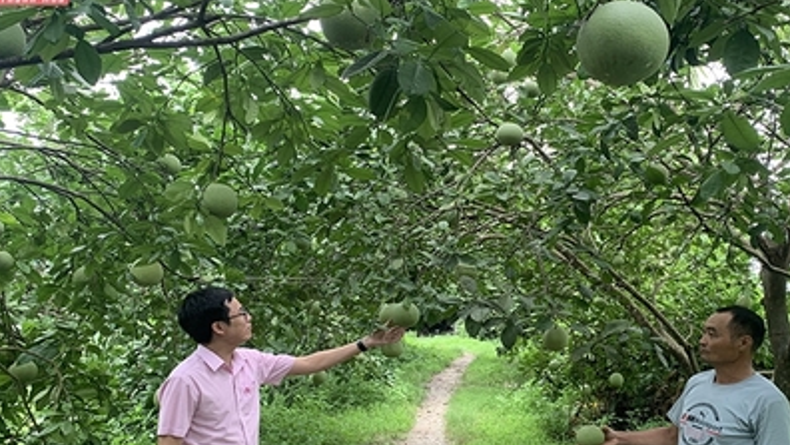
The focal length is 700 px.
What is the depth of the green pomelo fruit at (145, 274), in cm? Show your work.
Edge pixels: (130, 273), (164, 273)
True span ~ 13.2 cm
Span in the image = 164 - 130 = 34 px
Depth = focal length * true span / span in the image = 700 * 13.2 / 34 = 271.8 cm
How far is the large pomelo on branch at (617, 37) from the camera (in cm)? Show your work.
Edge pixels: (575, 44), (670, 44)
True span ~ 16.5 cm
Span in the image = 670 - 575 = 95 px
Depth = focal length * true span / span in the image = 700 * 16.5 / 95 = 121.6 cm
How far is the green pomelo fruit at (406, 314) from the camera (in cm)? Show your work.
Edge pixels: (390, 318), (420, 318)
True span ~ 11.7 cm
Span in the image = 420 - 390 = 30 px
Depth = focal length * true span / span in the image = 700 * 11.7 / 30 = 273.0 cm
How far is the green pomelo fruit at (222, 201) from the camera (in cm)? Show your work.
Edge pixels: (200, 200), (238, 200)
True span ~ 12.0 cm
Span in the image = 238 - 200 = 38 px
Depth = focal length * true span / span in the image = 700 * 12.0 / 38 = 221.1 cm
